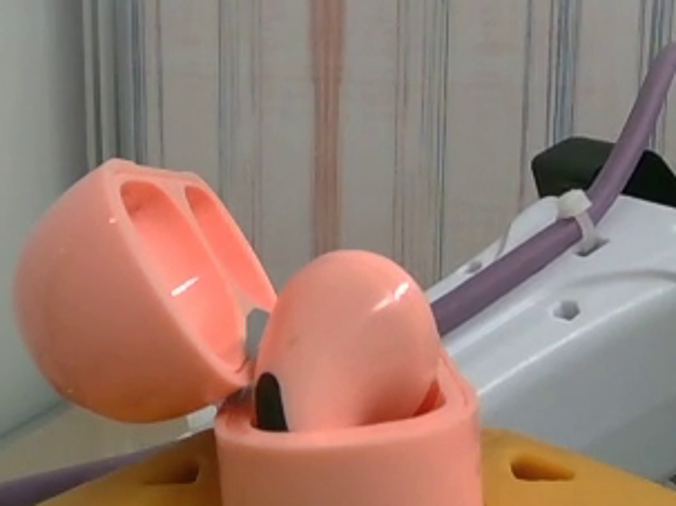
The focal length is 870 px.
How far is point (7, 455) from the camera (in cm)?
78.3
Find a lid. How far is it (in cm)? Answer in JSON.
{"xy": [139, 288], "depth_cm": 7.2}
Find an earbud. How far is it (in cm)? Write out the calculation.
Pixel: (346, 359)
Edge pixels: (262, 341), (438, 341)
Span in pixels = 438 - 262 = 176 px
Actual span ≈ 1.5 cm
Distance from the camera = focal length · actual span / span in pixels = 870 · 1.5 / 176 = 7.4 cm
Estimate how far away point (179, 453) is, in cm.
8.2
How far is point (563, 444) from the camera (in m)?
0.187
